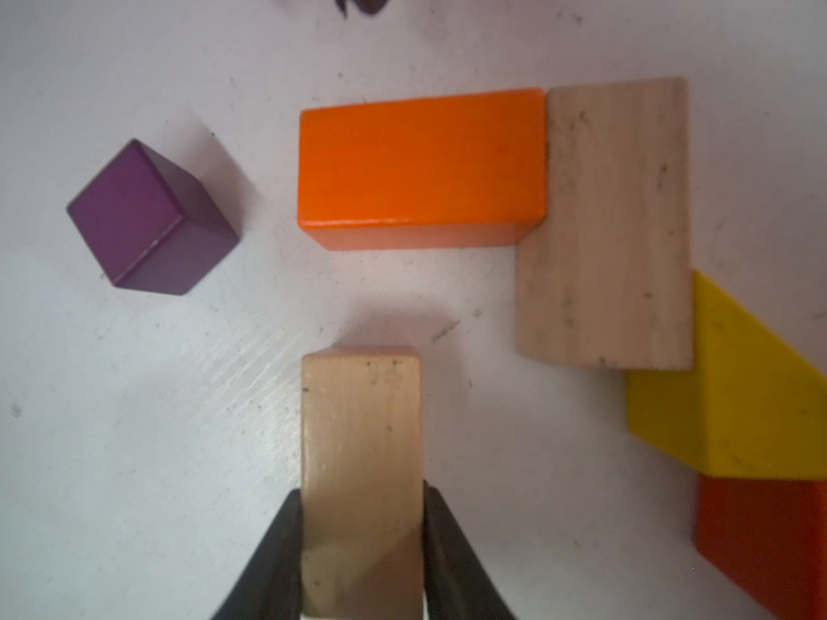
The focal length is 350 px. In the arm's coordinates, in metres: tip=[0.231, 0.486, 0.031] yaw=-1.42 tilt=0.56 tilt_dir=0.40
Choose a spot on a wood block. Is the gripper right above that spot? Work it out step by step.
Wood block: pixel (358, 409)
Where the gripper would land: (371, 508)
Offset right in the picture ≈ 0.000 m
Offset up in the picture ≈ 0.027 m
Picture right, in the arm's axes = (cos(yaw), sin(yaw)) = (cos(-1.42), sin(-1.42)) = (0.150, -0.989)
Picture up, in the arm's axes = (-sin(yaw), cos(yaw)) = (0.989, 0.150)
Move = offset right × picture right + offset up × picture up = 0.000 × (0.150, -0.989) + 0.027 × (0.989, 0.150) = (0.027, 0.004) m
Target = tip + move = (0.231, 0.486) + (0.027, 0.004) = (0.258, 0.490) m
Length of the move = √(0.027² + 0.004²) = 0.027 m
Lined up (within 0.02 m)? 0.027 ≥ 0.02, so no
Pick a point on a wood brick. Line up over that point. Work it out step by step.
Wood brick: pixel (607, 226)
Where the gripper would land: (371, 508)
Offset right in the picture ≈ 0.056 m
Offset up in the picture ≈ 0.066 m
Picture right, in the arm's axes = (cos(yaw), sin(yaw)) = (cos(-1.42), sin(-1.42)) = (0.150, -0.989)
Picture up, in the arm's axes = (-sin(yaw), cos(yaw)) = (0.989, 0.150)
Move = offset right × picture right + offset up × picture up = 0.056 × (0.150, -0.989) + 0.066 × (0.989, 0.150) = (0.074, -0.045) m
Target = tip + move = (0.231, 0.486) + (0.074, -0.045) = (0.305, 0.441) m
Length of the move = √(0.074² + (-0.045)²) = 0.087 m
Lined up before the move (within 0.02 m)? 0.087 ≥ 0.02, so no
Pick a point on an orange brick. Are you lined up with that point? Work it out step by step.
Orange brick: pixel (418, 166)
Where the gripper would land: (371, 508)
Offset right in the picture ≈ 0.013 m
Offset up in the picture ≈ 0.082 m
Picture right, in the arm's axes = (cos(yaw), sin(yaw)) = (cos(-1.42), sin(-1.42)) = (0.150, -0.989)
Picture up, in the arm's axes = (-sin(yaw), cos(yaw)) = (0.989, 0.150)
Move = offset right × picture right + offset up × picture up = 0.013 × (0.150, -0.989) + 0.082 × (0.989, 0.150) = (0.083, -0.001) m
Target = tip + move = (0.231, 0.486) + (0.083, -0.001) = (0.314, 0.485) m
Length of the move = √(0.083² + (-0.001)²) = 0.083 m
Lined up (within 0.02 m)? 0.083 ≥ 0.02, so no
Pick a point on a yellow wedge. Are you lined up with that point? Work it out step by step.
Yellow wedge: pixel (746, 396)
Where the gripper would land: (371, 508)
Offset right in the picture ≈ 0.082 m
Offset up in the picture ≈ 0.032 m
Picture right, in the arm's axes = (cos(yaw), sin(yaw)) = (cos(-1.42), sin(-1.42)) = (0.150, -0.989)
Picture up, in the arm's axes = (-sin(yaw), cos(yaw)) = (0.989, 0.150)
Move = offset right × picture right + offset up × picture up = 0.082 × (0.150, -0.989) + 0.032 × (0.989, 0.150) = (0.044, -0.076) m
Target = tip + move = (0.231, 0.486) + (0.044, -0.076) = (0.275, 0.410) m
Length of the move = √(0.044² + (-0.076)²) = 0.088 m
Lined up (within 0.02 m)? 0.088 ≥ 0.02, so no
